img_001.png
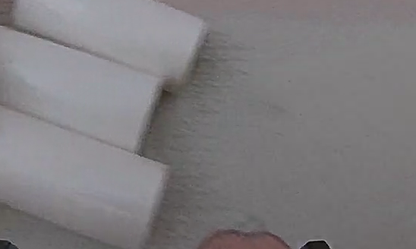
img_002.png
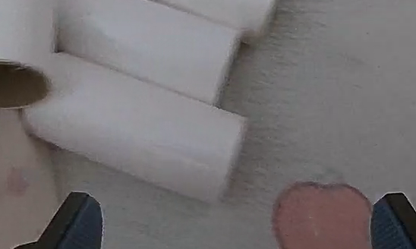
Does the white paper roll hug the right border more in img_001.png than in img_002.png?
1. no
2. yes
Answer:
1.
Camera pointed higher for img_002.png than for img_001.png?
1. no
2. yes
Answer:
1.
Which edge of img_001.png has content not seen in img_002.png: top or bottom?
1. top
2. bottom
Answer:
1.
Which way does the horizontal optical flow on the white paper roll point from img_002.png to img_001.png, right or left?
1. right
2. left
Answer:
2.
